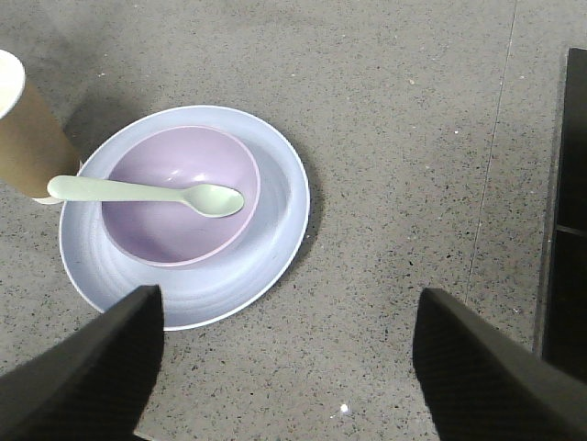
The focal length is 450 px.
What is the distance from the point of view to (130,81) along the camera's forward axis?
0.518 meters

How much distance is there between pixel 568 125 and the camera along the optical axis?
439mm

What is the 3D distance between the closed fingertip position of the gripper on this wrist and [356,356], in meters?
0.255

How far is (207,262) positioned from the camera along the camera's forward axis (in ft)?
1.160

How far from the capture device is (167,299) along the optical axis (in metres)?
0.381

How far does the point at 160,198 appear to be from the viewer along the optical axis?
0.382 metres

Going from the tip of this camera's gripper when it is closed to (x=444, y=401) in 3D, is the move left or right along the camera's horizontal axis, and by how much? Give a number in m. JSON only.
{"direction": "right", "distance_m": 0.034}

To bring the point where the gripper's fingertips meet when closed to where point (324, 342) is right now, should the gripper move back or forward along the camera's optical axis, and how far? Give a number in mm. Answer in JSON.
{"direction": "forward", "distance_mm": 242}

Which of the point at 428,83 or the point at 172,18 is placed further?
the point at 172,18

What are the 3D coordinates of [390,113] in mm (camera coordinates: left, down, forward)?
(-99, -94, 466)

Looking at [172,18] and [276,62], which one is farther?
[172,18]

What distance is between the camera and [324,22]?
541mm

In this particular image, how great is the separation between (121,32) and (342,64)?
276 mm

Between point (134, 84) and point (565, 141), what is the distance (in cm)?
44.8

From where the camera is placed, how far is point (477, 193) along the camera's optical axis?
1.361 ft

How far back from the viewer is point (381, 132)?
0.456m

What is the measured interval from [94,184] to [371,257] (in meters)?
0.235

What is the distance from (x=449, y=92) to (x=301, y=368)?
313 millimetres

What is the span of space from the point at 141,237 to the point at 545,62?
444mm

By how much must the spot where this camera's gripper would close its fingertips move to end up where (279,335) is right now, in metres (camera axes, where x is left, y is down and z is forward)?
(0.011, 0.075, 0.247)

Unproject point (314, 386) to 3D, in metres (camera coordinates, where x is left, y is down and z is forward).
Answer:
(-0.016, 0.138, 0.347)

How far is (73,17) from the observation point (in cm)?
58.5

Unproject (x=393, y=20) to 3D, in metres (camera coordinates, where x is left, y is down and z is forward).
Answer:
(-0.117, -0.215, 0.533)

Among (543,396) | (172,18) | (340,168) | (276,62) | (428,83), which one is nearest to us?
(543,396)

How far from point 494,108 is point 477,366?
42.7cm

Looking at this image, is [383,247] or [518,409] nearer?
[518,409]

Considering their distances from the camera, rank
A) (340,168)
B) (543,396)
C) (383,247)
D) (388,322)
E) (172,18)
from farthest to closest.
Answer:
1. (172,18)
2. (340,168)
3. (383,247)
4. (388,322)
5. (543,396)
